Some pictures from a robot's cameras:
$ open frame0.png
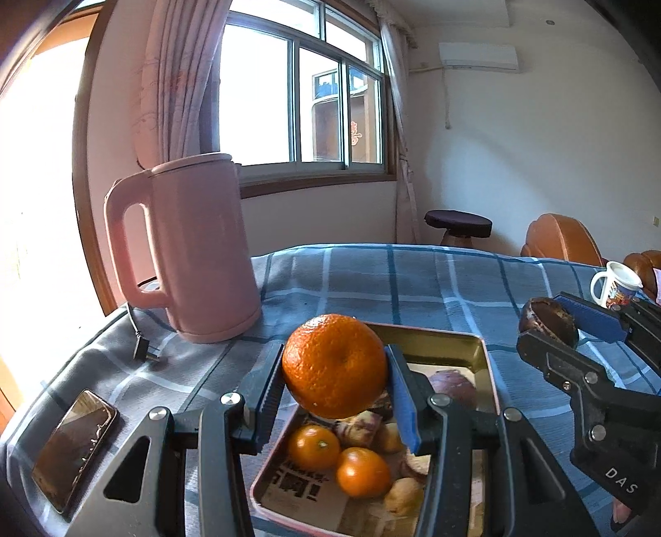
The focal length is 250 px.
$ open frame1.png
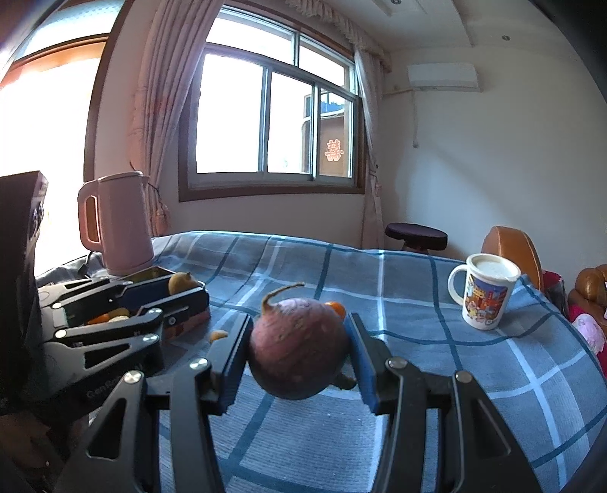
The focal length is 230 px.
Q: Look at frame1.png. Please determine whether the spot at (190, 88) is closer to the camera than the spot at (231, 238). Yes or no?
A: no
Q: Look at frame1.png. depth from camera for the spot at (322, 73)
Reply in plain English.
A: That's 1725 mm.
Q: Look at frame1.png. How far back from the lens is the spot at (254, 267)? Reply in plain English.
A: 449 mm, roughly.
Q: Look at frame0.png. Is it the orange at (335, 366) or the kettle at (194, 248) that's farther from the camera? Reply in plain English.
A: The kettle is the farther one.
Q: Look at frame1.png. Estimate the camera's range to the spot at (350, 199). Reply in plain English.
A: Roughly 2228 mm.
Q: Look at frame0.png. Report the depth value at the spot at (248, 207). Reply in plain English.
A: About 1120 mm from the camera.
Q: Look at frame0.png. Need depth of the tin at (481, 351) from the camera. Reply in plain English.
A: Around 209 mm.
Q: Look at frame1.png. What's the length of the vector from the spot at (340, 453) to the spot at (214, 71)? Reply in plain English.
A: Estimated: 1753 mm.
